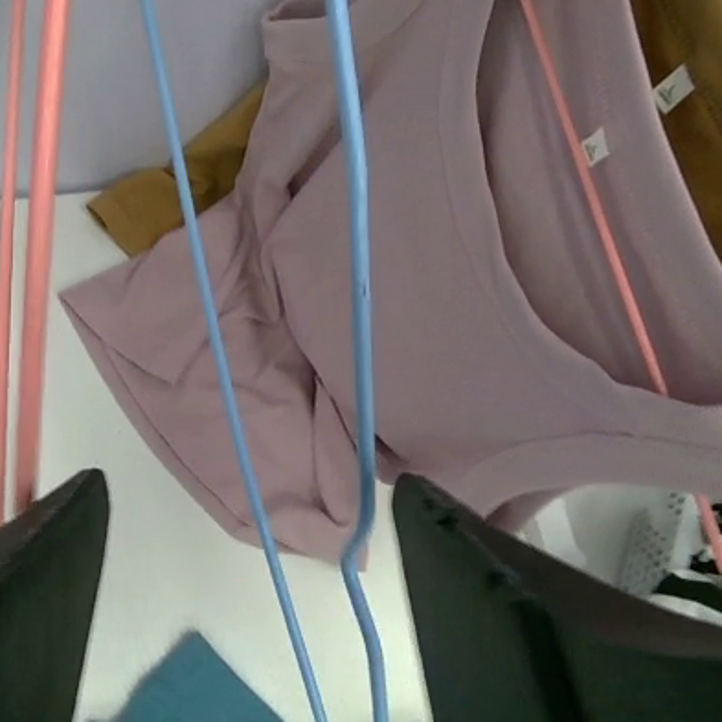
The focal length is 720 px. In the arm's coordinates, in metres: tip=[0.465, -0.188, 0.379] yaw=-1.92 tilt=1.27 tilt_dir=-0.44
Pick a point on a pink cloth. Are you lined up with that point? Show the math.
Pink cloth: pixel (517, 397)
Spot straight below the gripper: (91, 624)
Offset right in the picture ≈ 0.169 m
Offset up in the picture ≈ 0.092 m
Picture right, in the arm's axes = (cos(yaw), sin(yaw)) = (cos(-1.92), sin(-1.92)) = (-0.342, -0.940)
Picture up, in the arm's axes = (-sin(yaw), cos(yaw)) = (0.940, -0.342)
Move = offset right × picture right + offset up × picture up = 0.169 × (-0.342, -0.940) + 0.092 × (0.940, -0.342) = (0.029, -0.190) m
Goal = tip + move = (0.465, -0.188) + (0.029, -0.190) = (0.494, -0.378) m
Distance to move = √(0.029² + (-0.190)²) = 0.192 m
Lined up (within 0.02 m)? 0.192 ≥ 0.02, so no
